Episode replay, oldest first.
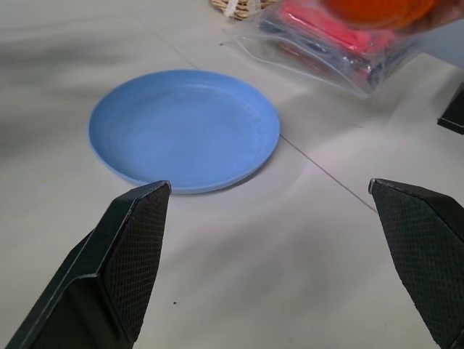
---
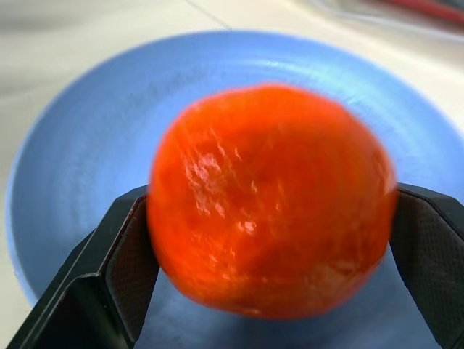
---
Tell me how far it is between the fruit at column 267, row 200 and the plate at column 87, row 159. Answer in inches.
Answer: 4.2
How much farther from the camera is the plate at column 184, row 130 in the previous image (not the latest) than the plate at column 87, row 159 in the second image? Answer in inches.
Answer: 7.2
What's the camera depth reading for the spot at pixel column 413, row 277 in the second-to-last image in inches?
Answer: 3.1
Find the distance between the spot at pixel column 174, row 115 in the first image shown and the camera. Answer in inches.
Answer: 13.2
